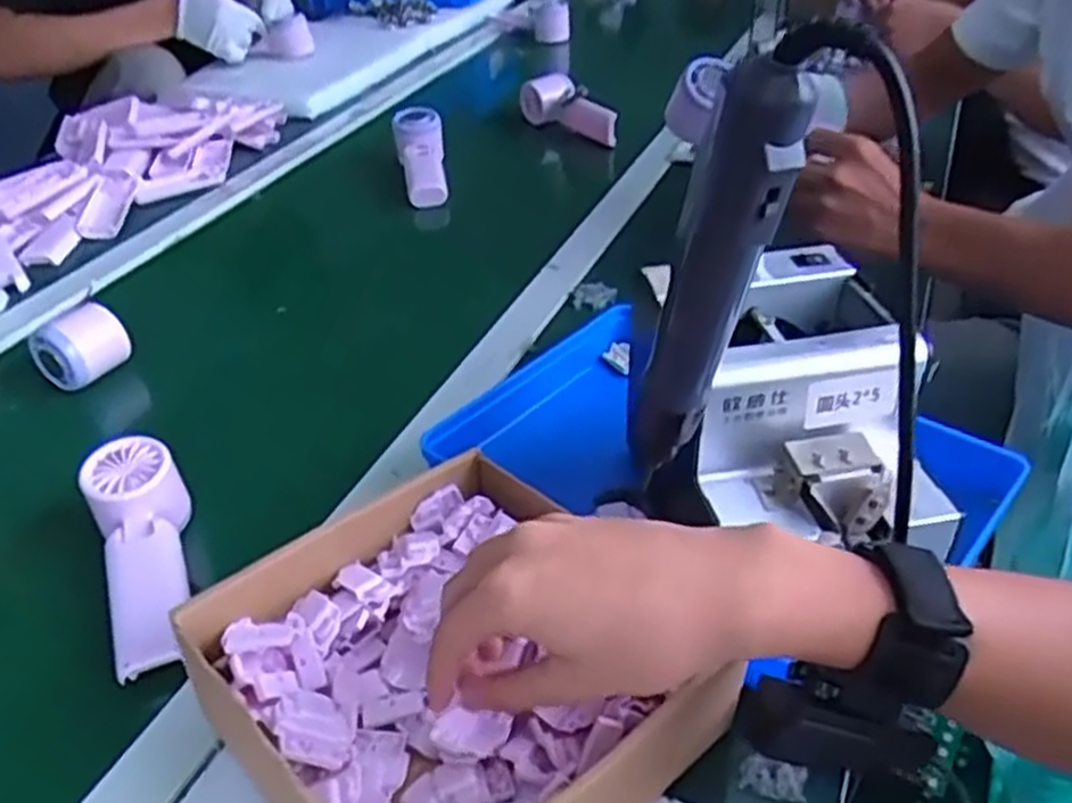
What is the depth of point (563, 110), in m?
1.123
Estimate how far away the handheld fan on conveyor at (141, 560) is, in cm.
53.2
